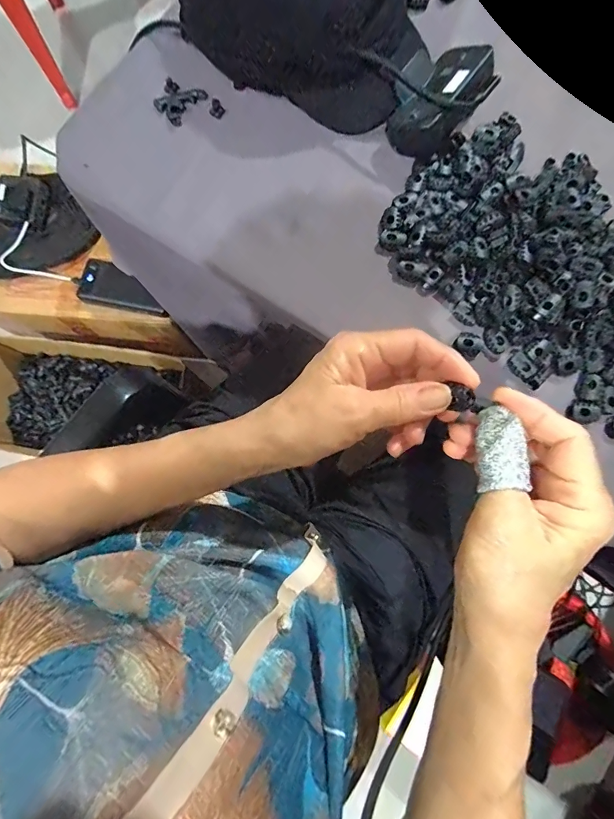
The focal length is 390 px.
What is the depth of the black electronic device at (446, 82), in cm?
33.6
